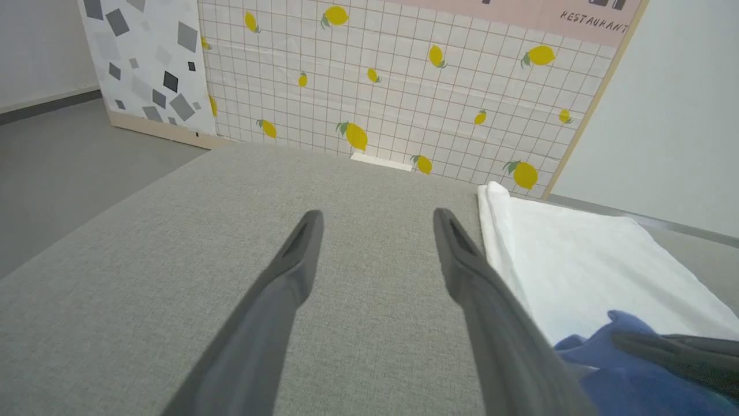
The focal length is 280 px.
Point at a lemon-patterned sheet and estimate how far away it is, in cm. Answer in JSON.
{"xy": [447, 93], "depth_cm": 86.9}
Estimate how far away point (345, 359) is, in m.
0.214
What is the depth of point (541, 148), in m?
0.890
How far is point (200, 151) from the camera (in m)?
1.175
